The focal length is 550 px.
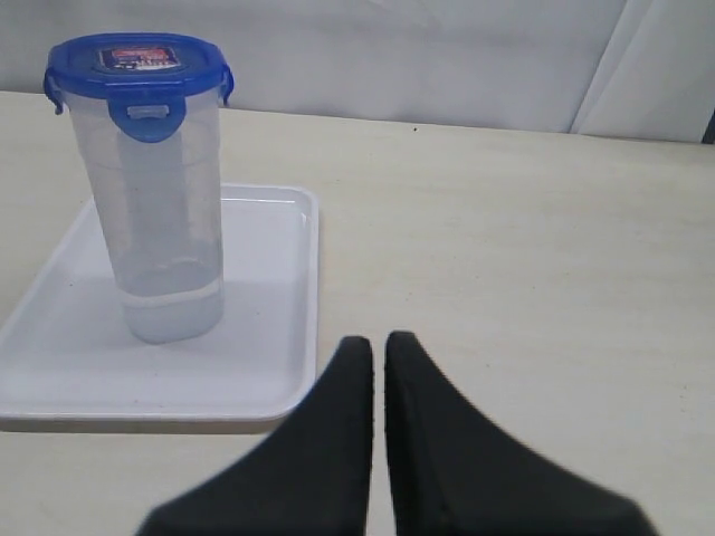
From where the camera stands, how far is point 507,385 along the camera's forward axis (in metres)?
0.362

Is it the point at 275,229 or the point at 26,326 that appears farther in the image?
the point at 275,229

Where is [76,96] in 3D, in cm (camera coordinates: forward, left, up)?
(25.6, 12.9, 6.9)

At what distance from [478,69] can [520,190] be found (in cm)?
17.3

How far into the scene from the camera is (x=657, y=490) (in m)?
0.310

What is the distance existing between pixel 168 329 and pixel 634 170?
0.557 metres

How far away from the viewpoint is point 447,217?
532 mm

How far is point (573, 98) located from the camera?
688mm

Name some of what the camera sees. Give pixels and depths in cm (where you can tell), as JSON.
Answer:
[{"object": "blue lid", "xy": [137, 57], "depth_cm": 27.7}, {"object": "tray", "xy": [269, 370], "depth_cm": 35.8}, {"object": "clear container", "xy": [162, 223]}]

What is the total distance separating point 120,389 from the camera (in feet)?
1.104

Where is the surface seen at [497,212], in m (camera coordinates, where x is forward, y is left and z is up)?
(0.546, -0.140, 0.034)

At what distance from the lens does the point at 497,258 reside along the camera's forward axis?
48.0cm

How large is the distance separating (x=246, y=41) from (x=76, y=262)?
0.354 metres

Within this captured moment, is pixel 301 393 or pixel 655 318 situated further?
pixel 655 318

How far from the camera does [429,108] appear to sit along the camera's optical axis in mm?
701

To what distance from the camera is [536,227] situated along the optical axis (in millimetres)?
530

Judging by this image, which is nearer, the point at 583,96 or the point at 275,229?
the point at 275,229

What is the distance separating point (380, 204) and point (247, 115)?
256 millimetres
